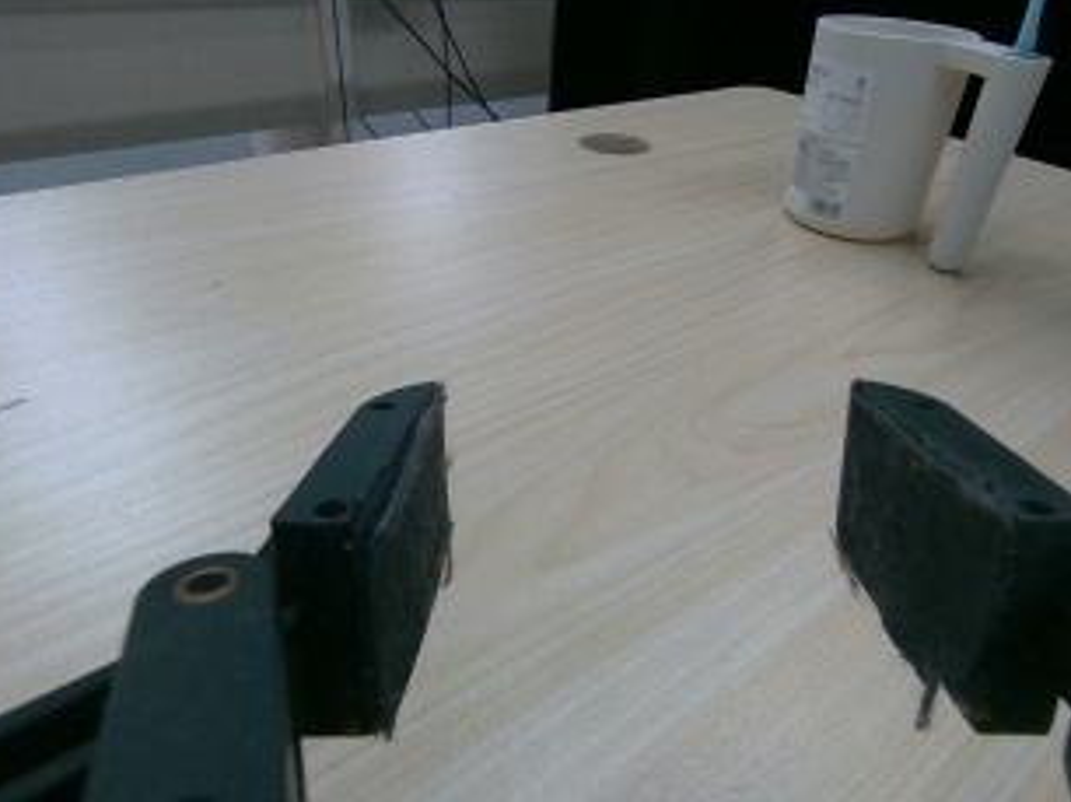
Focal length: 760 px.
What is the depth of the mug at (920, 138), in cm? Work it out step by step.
Actual size ~ 9.7 cm
Endpoints: (802, 102), (1002, 164)
Apparent size = sqrt((1002 - 802)**2 + (164 - 102)**2) = 209 px
Depth = focal length * actual size / apparent size = 760 * 9.7 / 209 = 35.3 cm
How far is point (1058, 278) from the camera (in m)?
0.370
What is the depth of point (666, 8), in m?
1.311
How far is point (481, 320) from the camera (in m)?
0.296
